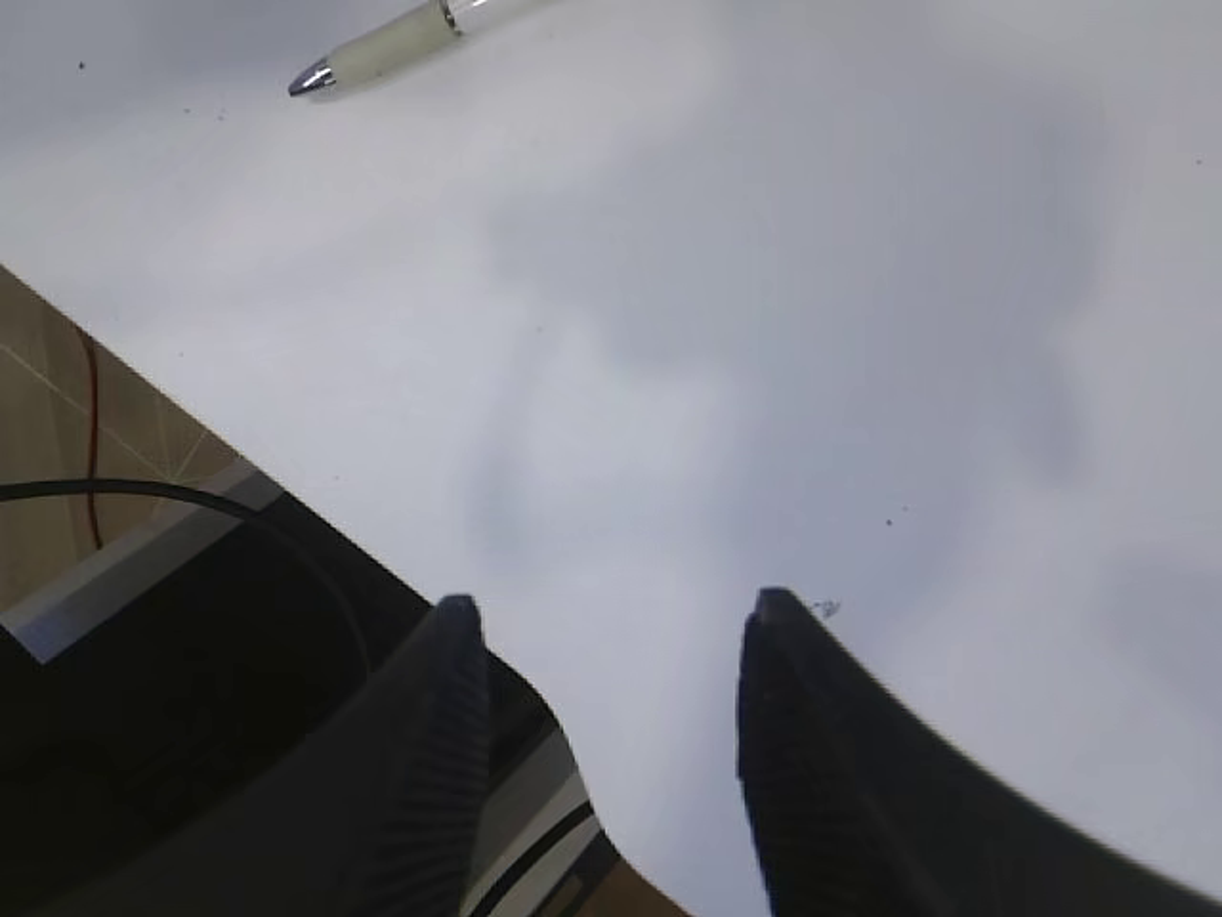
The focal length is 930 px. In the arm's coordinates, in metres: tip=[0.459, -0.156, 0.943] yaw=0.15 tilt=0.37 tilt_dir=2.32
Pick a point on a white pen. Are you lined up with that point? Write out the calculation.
White pen: at (367, 52)
Where the gripper would land: (709, 446)
Gap right in the image: about -0.104 m
Gap up in the image: about 0.115 m
Image right, in the arm's axes = (cos(yaw), sin(yaw)) = (cos(0.15), sin(0.15)) = (0.989, 0.149)
Image up, in the arm's axes = (-sin(yaw), cos(yaw)) = (-0.149, 0.989)
Move = gap right * image right + gap up * image up = -0.104 * (0.989, 0.149) + 0.115 * (-0.149, 0.989) = (-0.120, 0.098) m
Target = tip + move = (0.459, -0.156) + (-0.120, 0.098) = (0.339, -0.058) m
Length of the move = sqrt((-0.120)^2 + 0.098^2) = 0.155 m
Lined up (within 0.02 m)? 0.155 >= 0.02, so no
